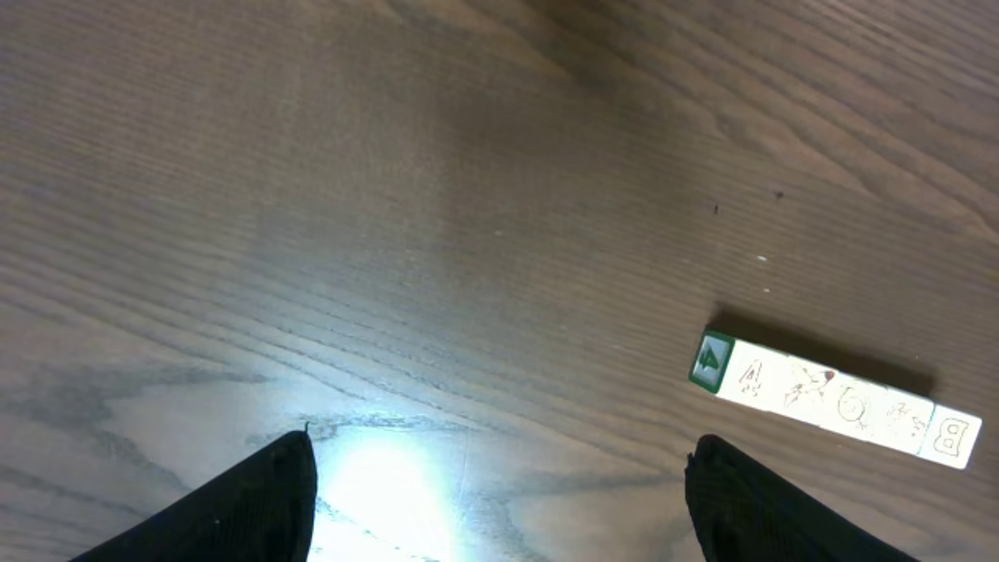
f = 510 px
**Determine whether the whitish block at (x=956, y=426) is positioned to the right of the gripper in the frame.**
Yes

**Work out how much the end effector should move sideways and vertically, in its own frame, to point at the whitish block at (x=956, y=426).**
It's 241 mm right and 114 mm down.

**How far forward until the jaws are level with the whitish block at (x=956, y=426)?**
It's 135 mm.

